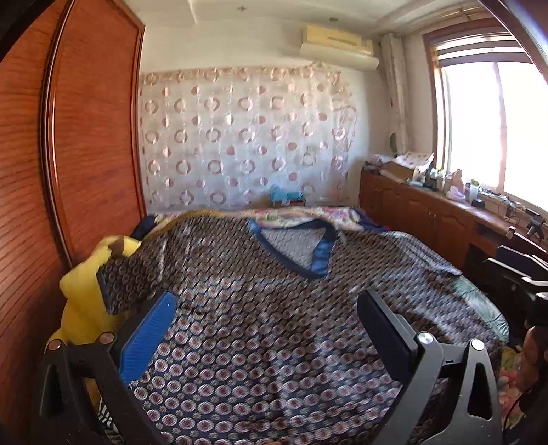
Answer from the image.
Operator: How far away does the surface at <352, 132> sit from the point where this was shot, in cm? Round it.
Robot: about 218 centimetres
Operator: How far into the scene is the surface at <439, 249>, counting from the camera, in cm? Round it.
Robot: about 130 centimetres
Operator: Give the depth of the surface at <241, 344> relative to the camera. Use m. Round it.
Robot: about 0.25 metres
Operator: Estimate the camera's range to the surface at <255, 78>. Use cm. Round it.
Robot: about 185 centimetres
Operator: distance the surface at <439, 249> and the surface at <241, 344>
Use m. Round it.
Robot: about 1.66 metres
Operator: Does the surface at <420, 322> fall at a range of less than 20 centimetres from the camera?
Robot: no
